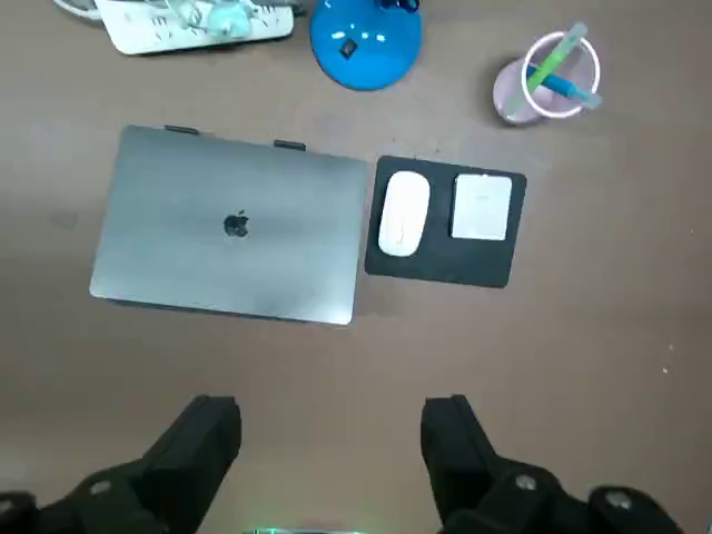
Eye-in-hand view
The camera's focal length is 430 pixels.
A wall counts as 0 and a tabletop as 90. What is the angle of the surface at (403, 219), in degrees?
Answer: 88°
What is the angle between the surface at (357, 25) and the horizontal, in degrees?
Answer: 9°
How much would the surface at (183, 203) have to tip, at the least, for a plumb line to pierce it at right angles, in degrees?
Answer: 18°
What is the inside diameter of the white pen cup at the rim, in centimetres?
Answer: 8.3 centimeters
